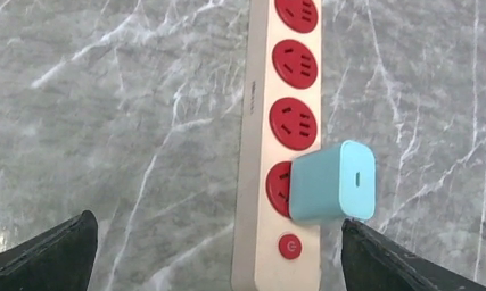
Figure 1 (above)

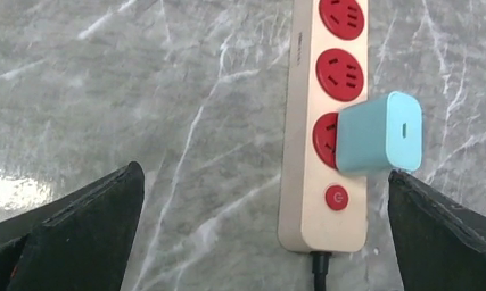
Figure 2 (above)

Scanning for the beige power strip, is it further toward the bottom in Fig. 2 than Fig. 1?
No
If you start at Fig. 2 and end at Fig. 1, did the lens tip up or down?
Up
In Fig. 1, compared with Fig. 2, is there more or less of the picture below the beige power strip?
Less
